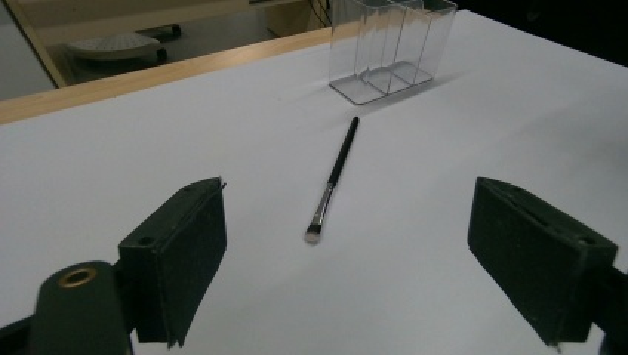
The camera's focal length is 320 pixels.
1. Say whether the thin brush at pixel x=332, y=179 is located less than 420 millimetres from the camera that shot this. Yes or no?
Yes
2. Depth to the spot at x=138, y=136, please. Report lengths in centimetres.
30.3 centimetres
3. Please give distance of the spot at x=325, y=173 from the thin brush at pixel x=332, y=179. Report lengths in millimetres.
15 millimetres
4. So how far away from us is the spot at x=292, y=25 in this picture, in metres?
1.804 metres
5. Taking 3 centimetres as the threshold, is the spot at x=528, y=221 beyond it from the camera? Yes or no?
Yes
